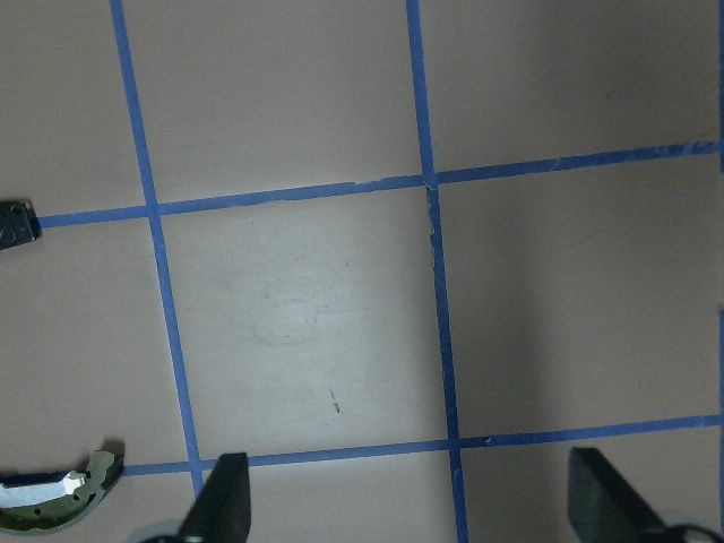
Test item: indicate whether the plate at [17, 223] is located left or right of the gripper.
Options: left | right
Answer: left
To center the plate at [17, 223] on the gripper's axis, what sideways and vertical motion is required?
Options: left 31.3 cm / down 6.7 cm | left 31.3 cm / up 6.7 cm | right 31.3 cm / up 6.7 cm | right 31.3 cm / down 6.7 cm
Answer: left 31.3 cm / up 6.7 cm
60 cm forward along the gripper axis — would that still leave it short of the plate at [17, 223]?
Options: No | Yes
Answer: No
